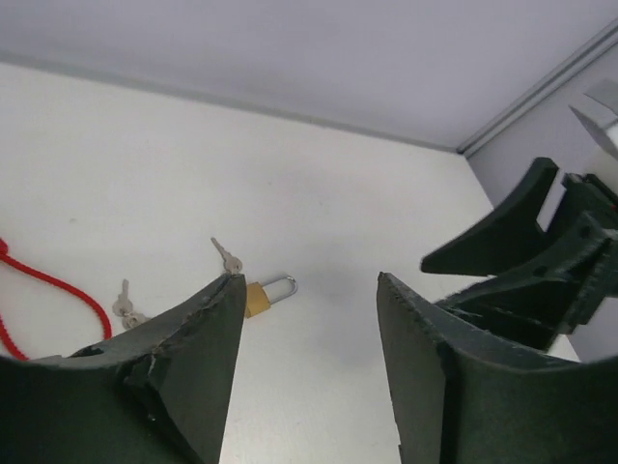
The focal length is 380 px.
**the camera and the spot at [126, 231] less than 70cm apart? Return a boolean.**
true

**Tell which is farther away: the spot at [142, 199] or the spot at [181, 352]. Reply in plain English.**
Seen from the camera, of the spot at [142, 199] and the spot at [181, 352] the further one is the spot at [142, 199].

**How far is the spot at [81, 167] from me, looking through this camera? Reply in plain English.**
The spot at [81, 167] sits 35.3cm from the camera.

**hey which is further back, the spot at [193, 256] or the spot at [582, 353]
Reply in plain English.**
Measured from the camera, the farther of the spot at [193, 256] and the spot at [582, 353] is the spot at [582, 353].

